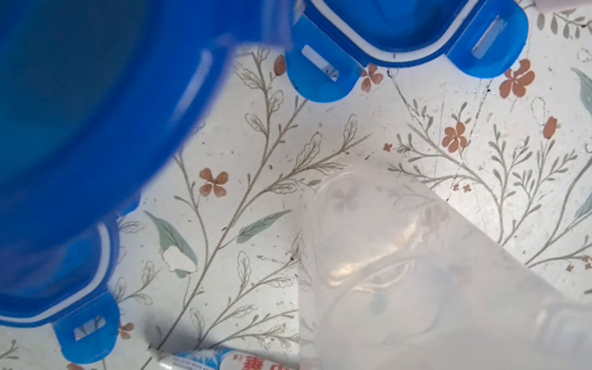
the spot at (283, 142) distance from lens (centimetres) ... 18.4
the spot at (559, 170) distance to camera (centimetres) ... 18.7
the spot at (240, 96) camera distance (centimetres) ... 17.9
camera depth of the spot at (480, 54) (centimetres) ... 17.0
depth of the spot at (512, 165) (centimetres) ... 18.6
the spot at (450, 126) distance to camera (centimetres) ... 18.1
